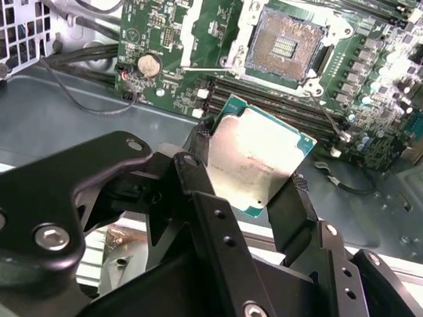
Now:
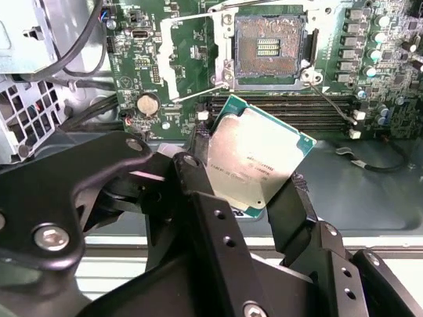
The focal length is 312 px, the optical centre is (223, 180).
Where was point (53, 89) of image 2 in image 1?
[48, 16]
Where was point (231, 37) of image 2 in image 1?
[253, 26]
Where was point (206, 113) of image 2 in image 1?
[206, 91]
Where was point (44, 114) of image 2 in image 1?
[32, 39]
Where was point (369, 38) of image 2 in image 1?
[373, 69]
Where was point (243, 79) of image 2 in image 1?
[251, 70]
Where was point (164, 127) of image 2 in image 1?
[157, 93]
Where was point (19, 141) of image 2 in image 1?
[1, 58]
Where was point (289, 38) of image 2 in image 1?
[306, 45]
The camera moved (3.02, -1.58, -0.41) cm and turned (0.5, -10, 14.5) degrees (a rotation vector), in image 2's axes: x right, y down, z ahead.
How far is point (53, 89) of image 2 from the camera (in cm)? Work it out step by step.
In image 1: (48, 16)
Lens distortion: small
Corrected for the turn = (48, 16) rotated by (-0.5, 10, -14.5) degrees = (83, 71)
Disparity in x = 83 - 53 = 30 px
Pixels from centre = 83 - 223 = -140 px
Depth = (focal length · move right - pixels from centre · move ahead) / disparity = (312 · 3.02 - (-140) · (-0.41)) / 30 = (942.24 - 57.4) / 30 = 884.84 / 30 = 29.5 cm
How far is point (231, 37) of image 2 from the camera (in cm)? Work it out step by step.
In image 1: (253, 26)
Lens distortion: small
Corrected for the turn = (253, 26) rotated by (-0.5, 10, -14.5) degrees = (268, 17)
Disparity in x = 268 - 231 = 37 px
Pixels from centre = 268 - 223 = 45 px
Depth = (focal length · move right - pixels from centre · move ahead) / disparity = (312 · 3.02 - 45 · (-0.41)) / 37 = (942.24 - (-18.45)) / 37 = 960.69 / 37 = 26.0 cm
